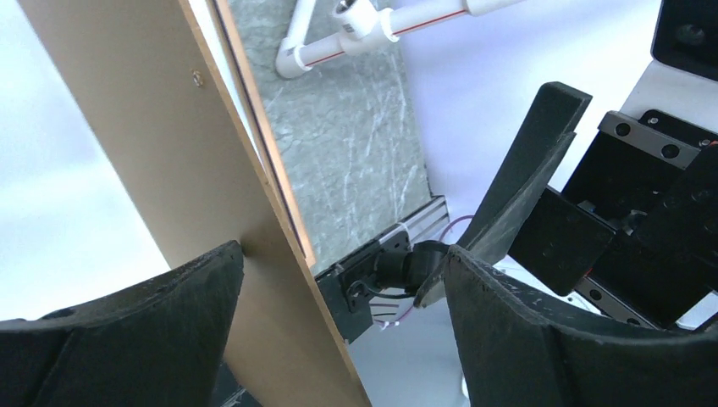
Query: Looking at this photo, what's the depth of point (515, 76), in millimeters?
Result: About 678 millimeters.
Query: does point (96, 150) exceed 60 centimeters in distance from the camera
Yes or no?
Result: No.
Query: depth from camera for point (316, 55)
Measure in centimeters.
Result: About 43.9 centimeters.
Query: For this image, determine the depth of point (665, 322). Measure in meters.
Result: About 0.173 meters.
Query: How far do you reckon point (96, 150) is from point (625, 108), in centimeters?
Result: About 39.4 centimeters.
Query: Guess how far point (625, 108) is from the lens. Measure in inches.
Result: About 6.5 inches.
